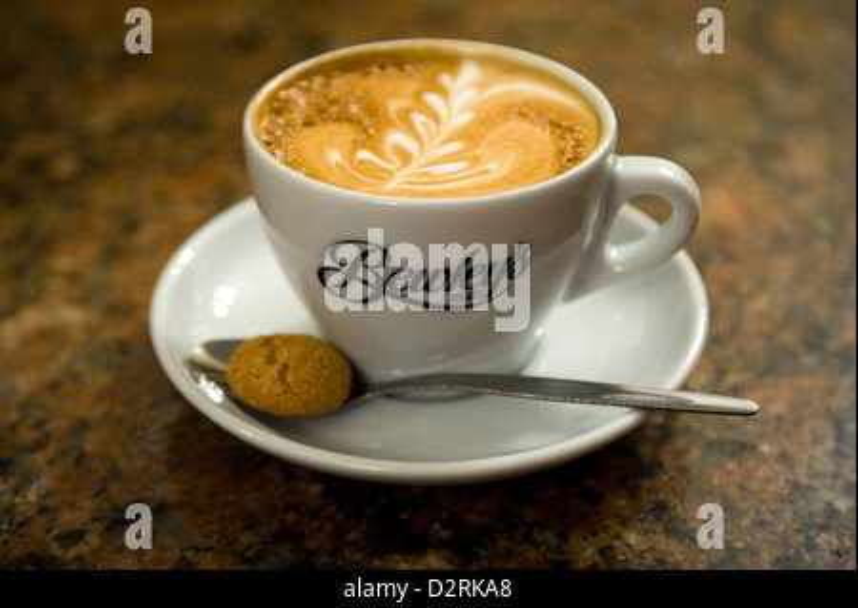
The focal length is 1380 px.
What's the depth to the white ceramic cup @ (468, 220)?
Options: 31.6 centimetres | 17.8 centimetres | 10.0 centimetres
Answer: 31.6 centimetres
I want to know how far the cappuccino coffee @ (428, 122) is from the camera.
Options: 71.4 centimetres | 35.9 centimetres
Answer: 35.9 centimetres
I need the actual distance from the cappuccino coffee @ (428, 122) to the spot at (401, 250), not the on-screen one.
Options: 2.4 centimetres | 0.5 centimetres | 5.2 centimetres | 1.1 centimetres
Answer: 5.2 centimetres
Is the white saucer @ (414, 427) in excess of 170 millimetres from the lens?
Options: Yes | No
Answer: Yes
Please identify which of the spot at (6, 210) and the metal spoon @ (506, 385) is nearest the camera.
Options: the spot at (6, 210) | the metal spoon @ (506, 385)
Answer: the metal spoon @ (506, 385)
